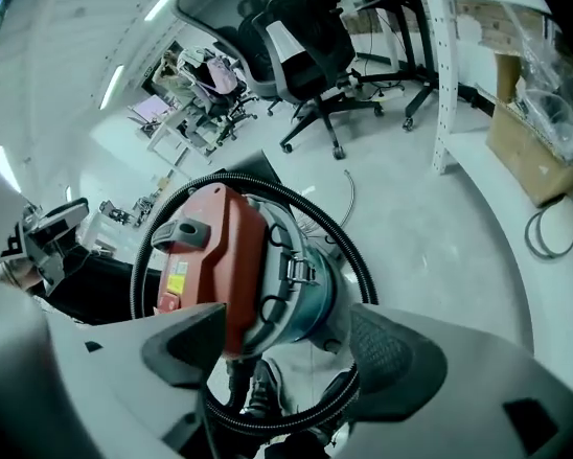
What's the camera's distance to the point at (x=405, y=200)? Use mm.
approx. 493 mm

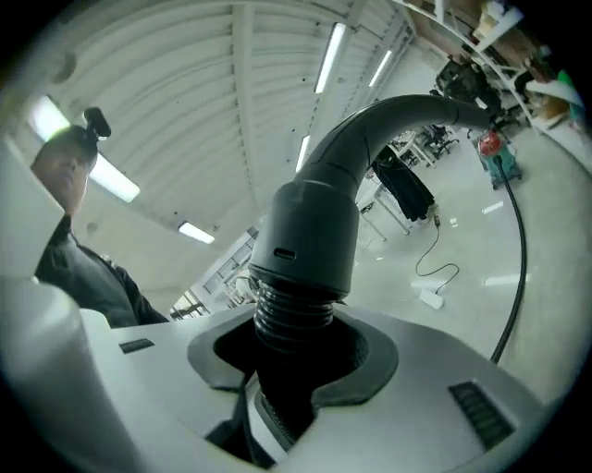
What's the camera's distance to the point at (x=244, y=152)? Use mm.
approx. 2347 mm

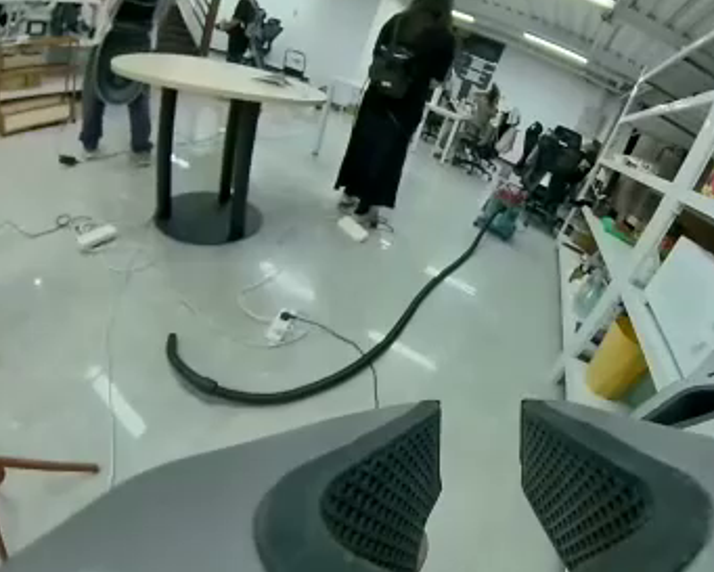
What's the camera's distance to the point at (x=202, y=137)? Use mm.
approx. 2744 mm

